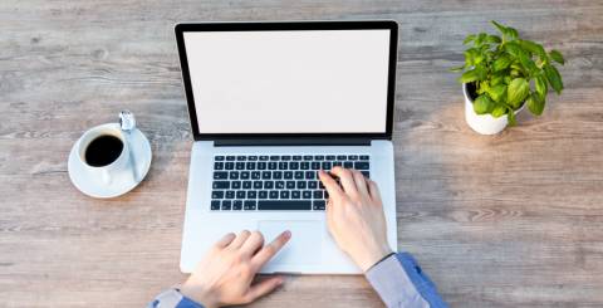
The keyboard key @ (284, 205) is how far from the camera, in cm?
189.6cm.

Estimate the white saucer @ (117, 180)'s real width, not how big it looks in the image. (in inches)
5.7in.

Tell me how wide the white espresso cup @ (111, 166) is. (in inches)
3.3in.

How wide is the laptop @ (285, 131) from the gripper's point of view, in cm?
36.6cm.

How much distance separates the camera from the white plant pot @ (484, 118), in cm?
191.9cm.

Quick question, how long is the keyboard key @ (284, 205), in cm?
8.9cm.

